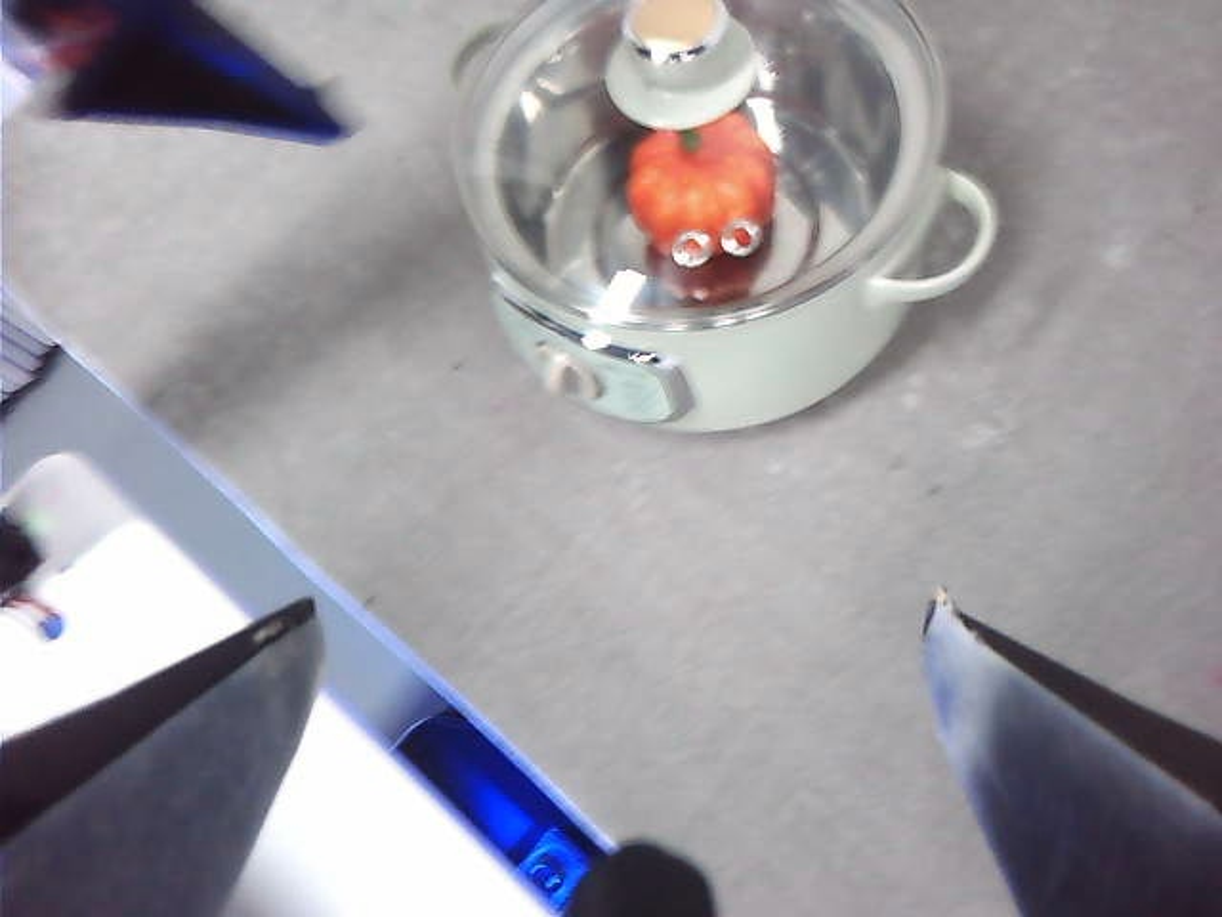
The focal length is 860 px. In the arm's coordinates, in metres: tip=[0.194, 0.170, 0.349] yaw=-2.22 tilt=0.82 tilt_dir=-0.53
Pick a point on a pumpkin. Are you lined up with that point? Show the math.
Pumpkin: pixel (701, 184)
Where the gripper would land if it went straight down: (705, 789)
Gap right in the picture ≈ 0.012 m
Gap up in the picture ≈ 0.283 m
Picture right, in the arm's axes = (cos(yaw), sin(yaw)) = (cos(-2.22), sin(-2.22)) = (-0.605, -0.797)
Picture up, in the arm's axes = (-sin(yaw), cos(yaw)) = (0.797, -0.605)
Move = gap right · picture right + gap up · picture up = 0.012 · (-0.605, -0.797) + 0.283 · (0.797, -0.605) = (0.218, -0.181) m
New position = tip + move = (0.194, 0.170) + (0.218, -0.181) = (0.412, -0.011) m
Distance to move = √(0.218² + (-0.181)²) = 0.283 m
Lined up (within 0.02 m)? 0.283 ≥ 0.02, so no
